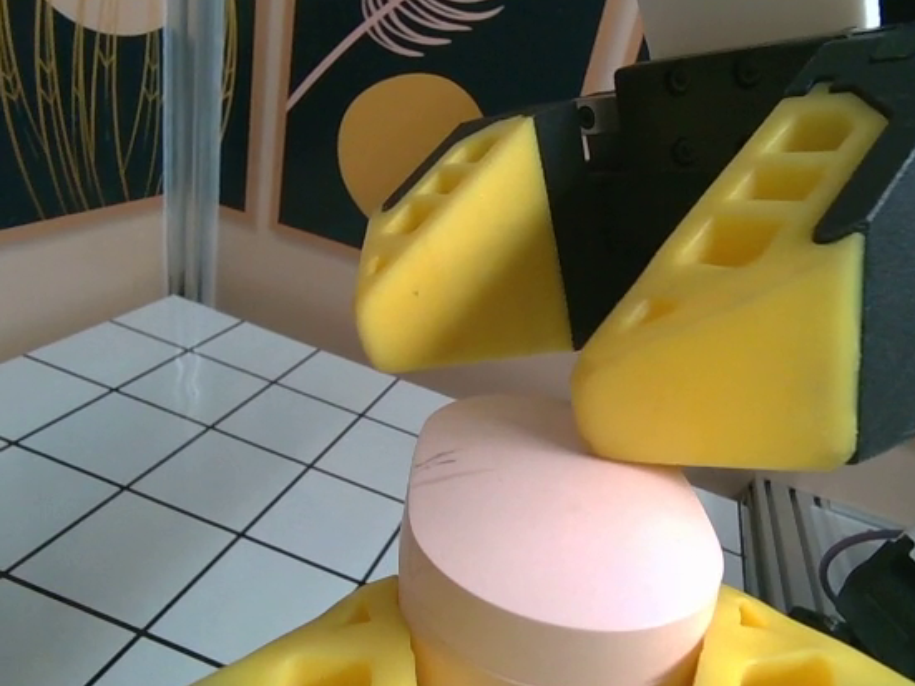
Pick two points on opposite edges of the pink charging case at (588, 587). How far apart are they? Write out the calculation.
Physical size ≈ 3.5 cm
Edges: (400, 556), (713, 609)
Size in the image = √((713 - 400)² + (609 - 556)²) = 317 px
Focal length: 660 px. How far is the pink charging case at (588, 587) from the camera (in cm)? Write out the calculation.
Depth = focal length · physical size / size in the image = 660 · 3.5 / 317 = 7.3 cm
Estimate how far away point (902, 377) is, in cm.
9.6
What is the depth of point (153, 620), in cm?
41.2
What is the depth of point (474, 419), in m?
0.096
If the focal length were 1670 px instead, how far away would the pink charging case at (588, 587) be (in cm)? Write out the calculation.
Depth = focal length · physical size / size in the image = 1670 · 3.5 / 317 = 18.4 cm
